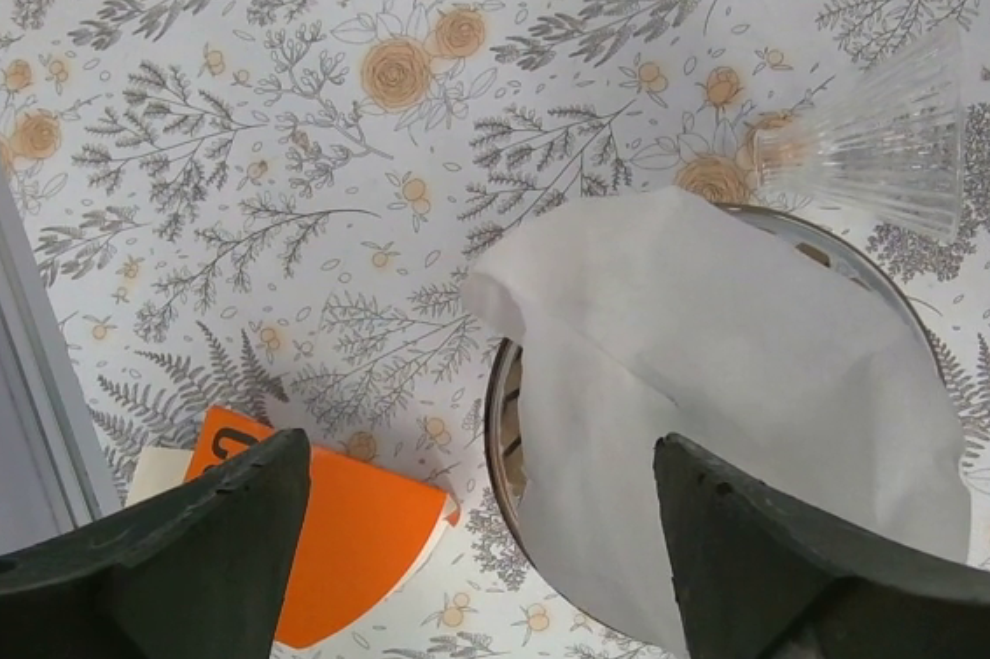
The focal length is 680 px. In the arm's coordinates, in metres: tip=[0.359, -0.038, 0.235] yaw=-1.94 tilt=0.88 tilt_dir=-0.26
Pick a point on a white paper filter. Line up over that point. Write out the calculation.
White paper filter: pixel (712, 369)
Spot straight below the gripper: (536, 400)
Error right in the picture ≈ 0.048 m
Error up in the picture ≈ 0.018 m
Picture right, in the arm's axes = (cos(yaw), sin(yaw)) = (cos(-1.94), sin(-1.94)) = (-0.361, -0.933)
Picture up, in the arm's axes = (-sin(yaw), cos(yaw)) = (0.933, -0.361)
Move = error right * picture right + error up * picture up = 0.048 * (-0.361, -0.933) + 0.018 * (0.933, -0.361) = (-0.001, -0.051) m
Target = tip + move = (0.359, -0.038) + (-0.001, -0.051) = (0.358, -0.089) m
Distance to move = sqrt((-0.001)^2 + (-0.051)^2) = 0.051 m
Already lined up (within 0.02 m)? 0.051 >= 0.02, so no
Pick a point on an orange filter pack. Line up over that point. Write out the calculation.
Orange filter pack: pixel (327, 537)
Spot straight below the gripper: (536, 400)
Error right in the picture ≈ -0.096 m
Error up in the picture ≈ -0.065 m
Picture right, in the arm's axes = (cos(yaw), sin(yaw)) = (cos(-1.94), sin(-1.94)) = (-0.361, -0.933)
Picture up, in the arm's axes = (-sin(yaw), cos(yaw)) = (0.933, -0.361)
Move = error right * picture right + error up * picture up = -0.096 * (-0.361, -0.933) + (-0.065) * (0.933, -0.361) = (-0.026, 0.113) m
Target = tip + move = (0.359, -0.038) + (-0.026, 0.113) = (0.333, 0.075) m
Distance to move = sqrt((-0.026)^2 + 0.113^2) = 0.116 m
Already lined up (within 0.02 m)? 0.116 >= 0.02, so no
